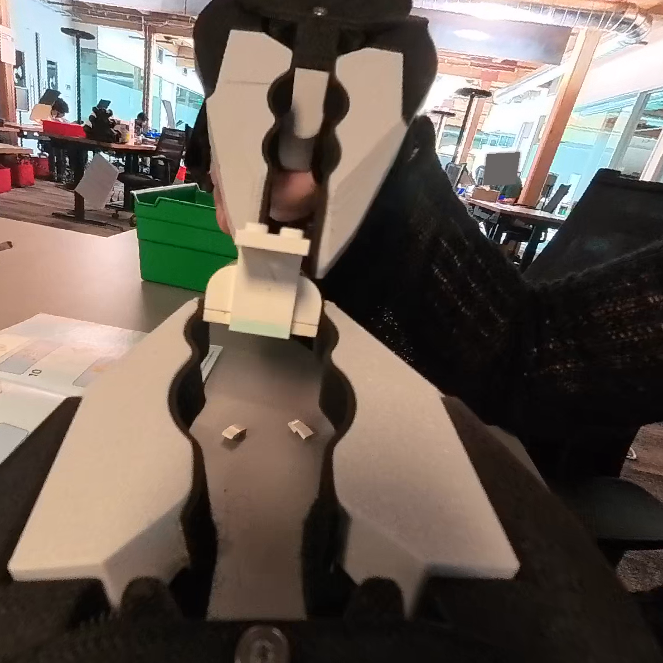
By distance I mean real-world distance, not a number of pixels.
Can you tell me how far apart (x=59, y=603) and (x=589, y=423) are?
1.197ft

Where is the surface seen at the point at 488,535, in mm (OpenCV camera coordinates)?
(22, 31, 70)

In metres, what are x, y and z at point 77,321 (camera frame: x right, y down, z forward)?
(-0.234, -0.009, 0.380)

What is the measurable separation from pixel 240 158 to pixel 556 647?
133mm

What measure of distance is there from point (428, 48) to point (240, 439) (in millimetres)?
222

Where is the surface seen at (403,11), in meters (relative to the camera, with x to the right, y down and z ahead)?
(0.025, -0.125, 0.188)

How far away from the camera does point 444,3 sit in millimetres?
5275

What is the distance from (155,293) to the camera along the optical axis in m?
0.491

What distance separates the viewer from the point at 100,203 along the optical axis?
399.9 cm

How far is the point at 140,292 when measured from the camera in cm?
48.7

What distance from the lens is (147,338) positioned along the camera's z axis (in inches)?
4.12

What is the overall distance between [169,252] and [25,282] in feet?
0.514

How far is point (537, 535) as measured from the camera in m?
0.072

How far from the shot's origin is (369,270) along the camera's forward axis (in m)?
0.311

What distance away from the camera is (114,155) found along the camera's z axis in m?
4.676

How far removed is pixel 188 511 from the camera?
2.62 inches

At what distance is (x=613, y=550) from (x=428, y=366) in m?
0.312
